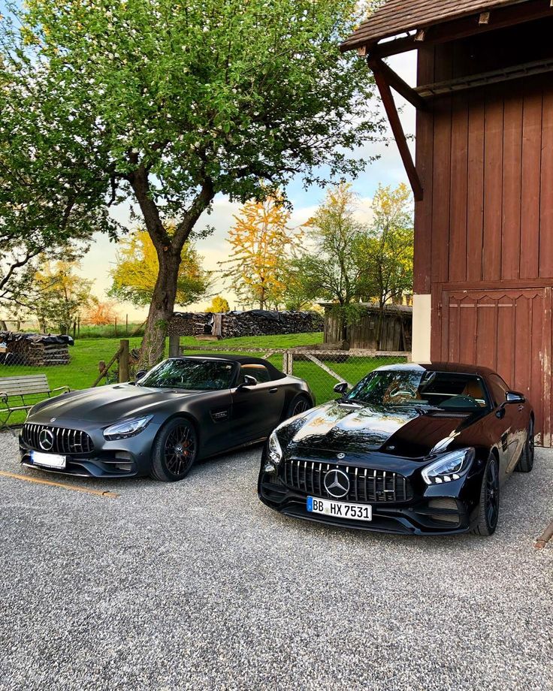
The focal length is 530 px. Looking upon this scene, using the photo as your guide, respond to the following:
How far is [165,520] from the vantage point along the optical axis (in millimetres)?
4609

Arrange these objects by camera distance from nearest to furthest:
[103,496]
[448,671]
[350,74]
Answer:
[448,671]
[103,496]
[350,74]

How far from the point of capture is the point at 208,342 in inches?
939

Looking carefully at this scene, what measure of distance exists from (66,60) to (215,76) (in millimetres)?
3503

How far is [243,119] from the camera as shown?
10109mm

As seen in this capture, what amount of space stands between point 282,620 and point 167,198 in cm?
1129

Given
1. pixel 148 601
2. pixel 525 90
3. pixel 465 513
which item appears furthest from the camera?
pixel 525 90

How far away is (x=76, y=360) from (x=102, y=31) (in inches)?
536

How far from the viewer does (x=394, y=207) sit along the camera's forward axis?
2075 centimetres

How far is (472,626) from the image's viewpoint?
2.92 m

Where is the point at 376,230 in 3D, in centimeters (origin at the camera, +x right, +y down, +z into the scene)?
(373, -429, 1991)

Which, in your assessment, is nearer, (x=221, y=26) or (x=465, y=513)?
(x=465, y=513)

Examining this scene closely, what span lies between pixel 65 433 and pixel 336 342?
53.0ft

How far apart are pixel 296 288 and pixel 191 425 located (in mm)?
14335

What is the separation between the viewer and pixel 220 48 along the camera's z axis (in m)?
9.75

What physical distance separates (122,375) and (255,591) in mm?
8318

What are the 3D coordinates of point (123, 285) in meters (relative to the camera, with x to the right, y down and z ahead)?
(-9.82, -3.88, 34.34)

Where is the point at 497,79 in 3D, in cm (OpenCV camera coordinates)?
(351, -422, 849)

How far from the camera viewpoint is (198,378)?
695cm

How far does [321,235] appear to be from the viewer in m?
19.3

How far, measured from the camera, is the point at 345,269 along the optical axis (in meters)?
19.0

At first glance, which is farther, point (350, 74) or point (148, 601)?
point (350, 74)

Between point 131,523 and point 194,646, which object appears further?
point 131,523
